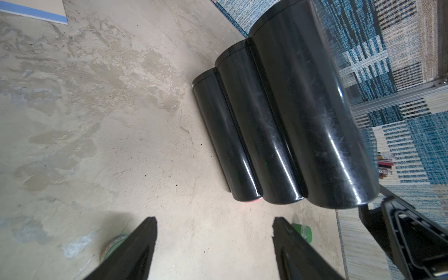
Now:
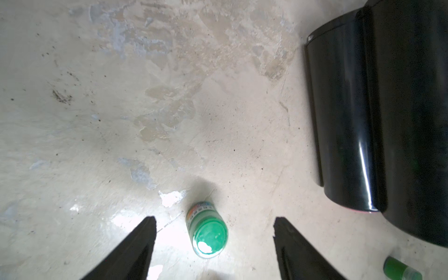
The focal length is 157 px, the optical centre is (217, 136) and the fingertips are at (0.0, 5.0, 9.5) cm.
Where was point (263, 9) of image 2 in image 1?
[152, 60]
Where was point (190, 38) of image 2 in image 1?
[82, 85]
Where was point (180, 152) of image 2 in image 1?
[83, 192]
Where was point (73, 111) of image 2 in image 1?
out of view
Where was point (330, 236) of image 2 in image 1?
[247, 224]
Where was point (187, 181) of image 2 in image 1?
[96, 220]
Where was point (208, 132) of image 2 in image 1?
[115, 165]
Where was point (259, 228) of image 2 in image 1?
[185, 240]
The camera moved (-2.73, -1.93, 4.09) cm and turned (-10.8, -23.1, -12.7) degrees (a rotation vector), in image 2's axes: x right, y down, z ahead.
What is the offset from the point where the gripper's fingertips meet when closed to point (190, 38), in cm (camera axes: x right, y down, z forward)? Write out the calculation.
Same point in image 1: (82, 85)
Lens distortion: small, but non-square pixels can throw off triangulation
Estimated depth: about 15.6 cm
Right of the camera: about -2.6 cm
Down from the camera: about -9.1 cm
Offset = (right, down, depth) - fingertips = (-2.6, -9.1, 15.6) - (0.0, 5.0, 9.5) = (-2.6, -14.1, 6.1) cm
Would closing now pinch that exact spot? no
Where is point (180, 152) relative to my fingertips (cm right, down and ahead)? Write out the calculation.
Same point in image 1: (83, 192)
Lens distortion: small, but non-square pixels can throw off triangulation
Estimated depth: about 15.5 cm
Right of the camera = (x - centre x) * depth / focal length = (180 - 217) * 15.5 / 157 = -3.7 cm
Down from the camera = (y - centre y) * depth / focal length = (152 - 136) * 15.5 / 157 = 1.6 cm
Offset = (right, down, depth) - fingertips = (-3.7, 1.6, 15.5) - (0.0, 5.0, 9.5) = (-3.7, -3.4, 6.0) cm
Would closing now pinch that exact spot? no
